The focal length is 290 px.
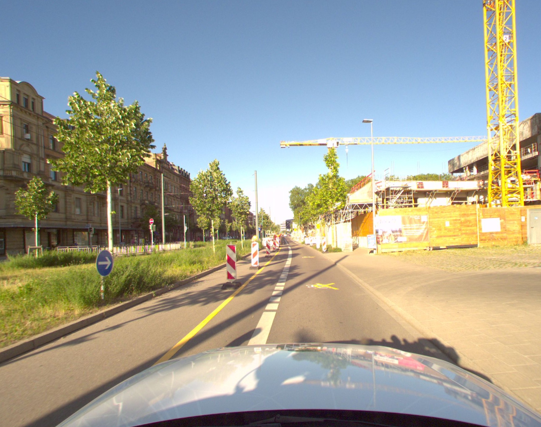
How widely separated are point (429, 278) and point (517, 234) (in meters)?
14.1

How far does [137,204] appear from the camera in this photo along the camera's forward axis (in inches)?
2338

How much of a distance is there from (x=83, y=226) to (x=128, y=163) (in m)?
33.3

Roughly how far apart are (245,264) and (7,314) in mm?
9650

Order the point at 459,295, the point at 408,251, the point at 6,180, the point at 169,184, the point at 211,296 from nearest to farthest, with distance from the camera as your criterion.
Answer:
1. the point at 459,295
2. the point at 211,296
3. the point at 408,251
4. the point at 6,180
5. the point at 169,184

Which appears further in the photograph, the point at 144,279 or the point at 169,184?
the point at 169,184

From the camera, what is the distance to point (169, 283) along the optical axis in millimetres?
8493

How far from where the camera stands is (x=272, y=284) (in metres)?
8.81

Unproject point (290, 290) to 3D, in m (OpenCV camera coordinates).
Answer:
(0.56, 2.05, 7.66)

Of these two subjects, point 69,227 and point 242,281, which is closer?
point 242,281

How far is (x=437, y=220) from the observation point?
17238mm

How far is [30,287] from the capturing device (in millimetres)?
7261

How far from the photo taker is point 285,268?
41.9 ft

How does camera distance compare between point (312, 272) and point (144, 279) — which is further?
point (312, 272)

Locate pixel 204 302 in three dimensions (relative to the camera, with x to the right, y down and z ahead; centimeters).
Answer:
(-147, 200, 659)

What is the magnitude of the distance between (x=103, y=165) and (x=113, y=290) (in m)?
3.73

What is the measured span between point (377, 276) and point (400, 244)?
9.69 m

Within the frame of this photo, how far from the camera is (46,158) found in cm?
788

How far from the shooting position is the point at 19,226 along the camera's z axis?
3204 cm

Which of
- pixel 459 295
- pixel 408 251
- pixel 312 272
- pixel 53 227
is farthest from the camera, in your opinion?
pixel 53 227

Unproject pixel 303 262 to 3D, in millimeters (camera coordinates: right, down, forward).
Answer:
(1859, 2635, 15488)

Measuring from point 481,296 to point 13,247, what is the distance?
138 feet

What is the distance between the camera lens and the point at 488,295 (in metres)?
5.46
